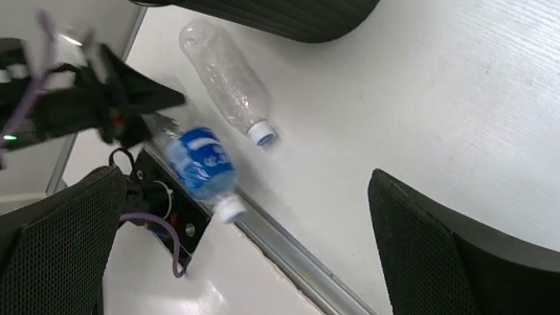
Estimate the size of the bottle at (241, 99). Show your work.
True span ≈ 20.8 cm
Edge pixels: (191, 23), (270, 142)
Span in pixels = sqrt((270 - 191)^2 + (142 - 23)^2) = 143 px
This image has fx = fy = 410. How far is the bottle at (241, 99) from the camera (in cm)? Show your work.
Distance from the camera = focal length * true span / span in pixels = 410 * 20.8 / 143 = 59.6 cm
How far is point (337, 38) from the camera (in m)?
0.523
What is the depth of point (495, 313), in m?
0.069
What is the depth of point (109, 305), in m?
0.776
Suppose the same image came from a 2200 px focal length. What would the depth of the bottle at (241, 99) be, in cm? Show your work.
Distance from the camera = focal length * true span / span in pixels = 2200 * 20.8 / 143 = 320.0 cm
